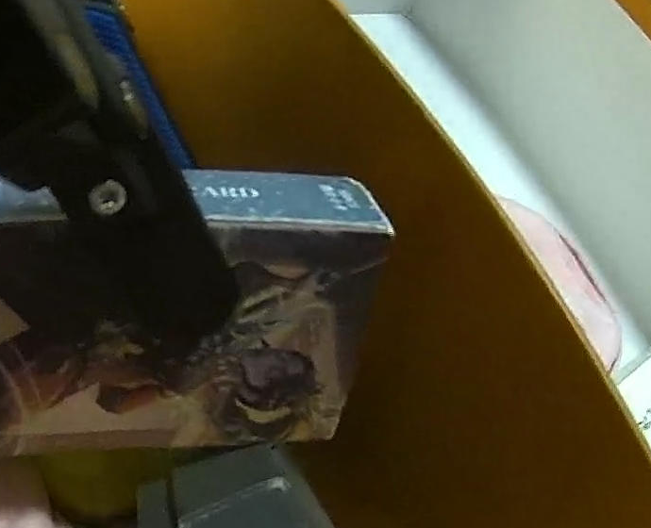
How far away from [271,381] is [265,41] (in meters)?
0.088

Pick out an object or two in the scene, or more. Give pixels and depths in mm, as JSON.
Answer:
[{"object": "photo card box", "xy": [273, 358], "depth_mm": 140}]

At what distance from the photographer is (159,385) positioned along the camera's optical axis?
5.34 inches

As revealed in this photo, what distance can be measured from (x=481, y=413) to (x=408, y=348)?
0.024 m

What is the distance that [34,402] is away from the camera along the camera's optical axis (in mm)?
129

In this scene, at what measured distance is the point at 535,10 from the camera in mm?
344

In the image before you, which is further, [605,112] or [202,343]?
[605,112]

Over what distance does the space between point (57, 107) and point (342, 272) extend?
0.077 m

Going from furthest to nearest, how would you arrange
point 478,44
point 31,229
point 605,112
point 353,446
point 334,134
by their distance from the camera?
point 478,44
point 605,112
point 353,446
point 334,134
point 31,229

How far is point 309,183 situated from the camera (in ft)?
0.467

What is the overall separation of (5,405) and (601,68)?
31.0 cm

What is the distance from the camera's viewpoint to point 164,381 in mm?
136

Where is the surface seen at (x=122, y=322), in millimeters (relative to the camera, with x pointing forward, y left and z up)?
(127, 37, -10)

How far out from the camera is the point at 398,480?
178mm

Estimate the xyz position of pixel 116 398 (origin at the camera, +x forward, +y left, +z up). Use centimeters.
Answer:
(13.4, 4.1, -2.6)

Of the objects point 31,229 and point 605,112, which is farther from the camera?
point 605,112

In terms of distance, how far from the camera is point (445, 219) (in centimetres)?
14.8

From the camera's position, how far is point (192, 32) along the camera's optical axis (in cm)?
19.8
